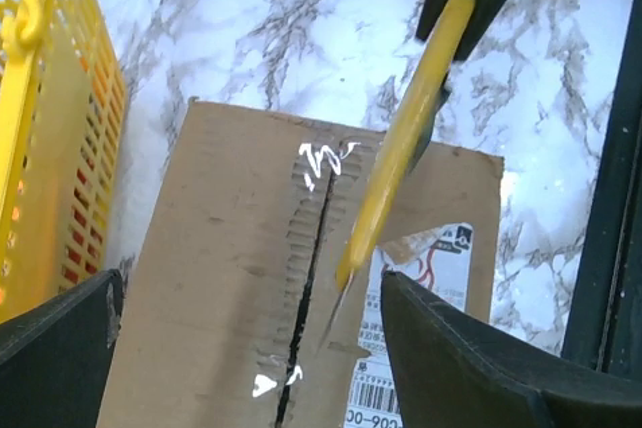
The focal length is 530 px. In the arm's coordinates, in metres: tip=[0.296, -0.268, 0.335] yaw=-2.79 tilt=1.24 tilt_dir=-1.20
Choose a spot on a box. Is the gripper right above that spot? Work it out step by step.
Box: at (224, 427)
Going straight down, the gripper lands at: (276, 345)
Gap right in the image ≈ -0.026 m
Gap up in the image ≈ -0.039 m
Image right, in the arm's axes = (cos(yaw), sin(yaw)) = (cos(-2.79), sin(-2.79)) = (-0.939, -0.344)
Image up, in the arm's axes = (-sin(yaw), cos(yaw)) = (0.344, -0.939)
Move = gap right · image right + gap up · image up = -0.026 · (-0.939, -0.344) + (-0.039) · (0.344, -0.939) = (0.011, 0.046) m
Goal = tip + move = (0.296, -0.268) + (0.011, 0.046) = (0.307, -0.222) m
Length of the move = √(0.011² + 0.046²) = 0.047 m
Lined up (within 0.02 m)? 0.047 ≥ 0.02, so no
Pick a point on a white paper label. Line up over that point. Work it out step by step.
White paper label: at (434, 257)
Going straight down, the gripper lands at: (276, 345)
Gap right in the image ≈ 0.084 m
Gap up in the image ≈ 0.044 m
Image right, in the arm's axes = (cos(yaw), sin(yaw)) = (cos(-2.79), sin(-2.79)) = (-0.939, -0.344)
Image up, in the arm's axes = (-sin(yaw), cos(yaw)) = (0.344, -0.939)
Move = gap right · image right + gap up · image up = 0.084 · (-0.939, -0.344) + 0.044 · (0.344, -0.939) = (-0.064, -0.070) m
Goal = tip + move = (0.296, -0.268) + (-0.064, -0.070) = (0.232, -0.338) m
Length of the move = √((-0.064)² + (-0.070)²) = 0.095 m
Lined up already (within 0.02 m)? 0.095 ≥ 0.02, so no
